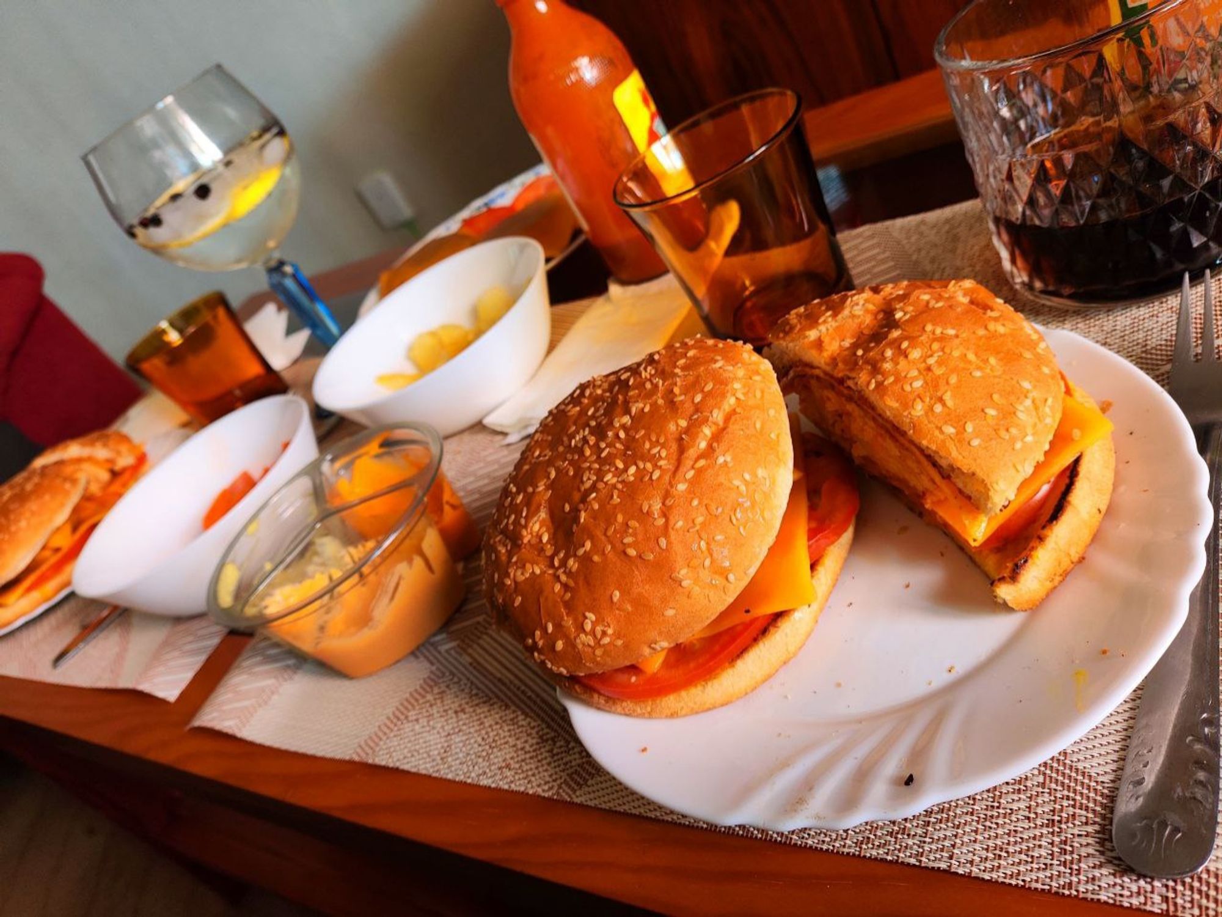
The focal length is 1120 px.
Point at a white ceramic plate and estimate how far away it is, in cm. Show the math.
Position in the image: (942, 654)
Edge pixels: (678, 810), (1201, 493)
Size in pixels = sqrt((1201 - 678)^2 + (810 - 493)^2) = 612 px
Physical size ≈ 17.3 cm
Distance from the camera = focal length * physical size / size in pixels = 1120 * 17.3 / 612 = 31.7 cm
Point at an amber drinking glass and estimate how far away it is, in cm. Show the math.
Position in the image: (737, 214)
Edge pixels: (702, 114), (776, 319)
Size in pixels = sqrt((776 - 702)^2 + (319 - 114)^2) = 218 px
Physical size ≈ 8.7 cm
Distance from the camera = focal length * physical size / size in pixels = 1120 * 8.7 / 218 = 44.7 cm
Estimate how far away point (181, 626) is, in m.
0.53
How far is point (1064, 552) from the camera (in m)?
0.32
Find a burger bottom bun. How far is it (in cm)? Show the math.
Position in the image: (743, 662)
Edge pixels: (611, 711), (850, 543)
Size in pixels = sqrt((850 - 611)^2 + (711 - 543)^2) = 292 px
Physical size ≈ 8.9 cm
Distance from the camera = focal length * physical size / size in pixels = 1120 * 8.9 / 292 = 34.1 cm
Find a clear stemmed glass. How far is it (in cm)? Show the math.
Position in the image: (211, 186)
Edge pixels: (140, 115), (338, 335)
Size in pixels = sqrt((338 - 140)^2 + (335 - 115)^2) = 296 px
Physical size ≈ 15.9 cm
Distance from the camera = focal length * physical size / size in pixels = 1120 * 15.9 / 296 = 60.2 cm
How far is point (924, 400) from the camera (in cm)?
33.3
